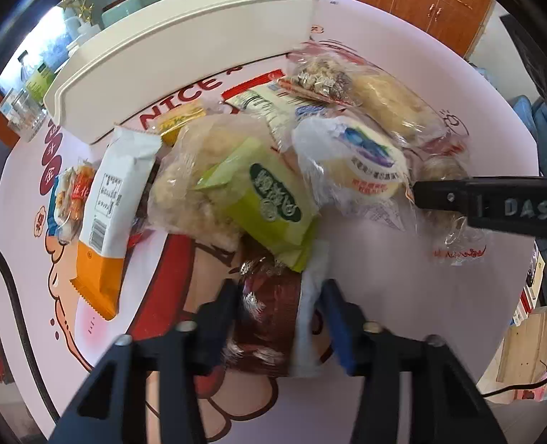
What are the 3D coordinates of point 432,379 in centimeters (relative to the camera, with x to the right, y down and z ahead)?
(5.2, 5.0, 4.3)

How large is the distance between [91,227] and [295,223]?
128mm

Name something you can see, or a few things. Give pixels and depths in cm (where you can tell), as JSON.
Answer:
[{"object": "blueberry bun", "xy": [364, 159], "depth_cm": 10.0}, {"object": "cream tray", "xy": [178, 55], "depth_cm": 14.8}, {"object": "black cable", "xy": [13, 292]}, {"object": "puffed rice cake", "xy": [185, 181], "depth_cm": 11.3}, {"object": "brown wrapped snack", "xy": [269, 320], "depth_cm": 10.1}, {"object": "green packet", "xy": [274, 199], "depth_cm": 10.5}]

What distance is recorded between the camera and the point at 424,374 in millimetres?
49

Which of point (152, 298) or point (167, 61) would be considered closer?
point (152, 298)

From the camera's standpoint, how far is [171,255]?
0.132 m

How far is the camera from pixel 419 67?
21.9cm

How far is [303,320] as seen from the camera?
10.3cm

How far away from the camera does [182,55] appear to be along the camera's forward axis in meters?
0.151

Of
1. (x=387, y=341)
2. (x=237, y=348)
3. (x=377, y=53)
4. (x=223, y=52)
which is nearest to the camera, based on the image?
(x=387, y=341)

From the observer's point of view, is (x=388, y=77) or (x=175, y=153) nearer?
(x=175, y=153)

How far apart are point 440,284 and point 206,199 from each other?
0.166 metres

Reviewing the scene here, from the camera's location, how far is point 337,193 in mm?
107

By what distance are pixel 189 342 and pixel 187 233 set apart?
0.069 metres

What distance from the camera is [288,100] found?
0.155 m

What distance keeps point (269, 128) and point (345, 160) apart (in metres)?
0.065

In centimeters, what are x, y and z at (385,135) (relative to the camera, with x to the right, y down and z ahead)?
(9.4, -7.4, 15.9)

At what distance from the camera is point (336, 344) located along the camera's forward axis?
0.264ft
